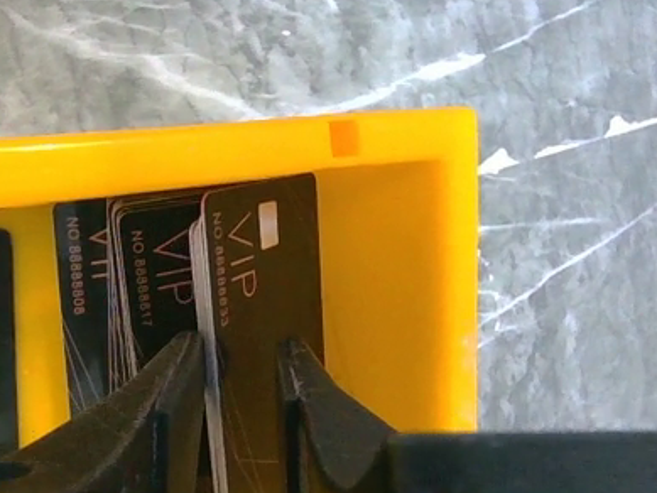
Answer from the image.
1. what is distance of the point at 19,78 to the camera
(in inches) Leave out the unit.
6.4
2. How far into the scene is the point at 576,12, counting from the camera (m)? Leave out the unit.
0.275
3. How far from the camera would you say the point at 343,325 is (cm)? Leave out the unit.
18.4
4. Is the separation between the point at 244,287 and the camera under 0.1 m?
nope
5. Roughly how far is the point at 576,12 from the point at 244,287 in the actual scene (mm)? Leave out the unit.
198
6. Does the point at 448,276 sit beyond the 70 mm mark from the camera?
yep
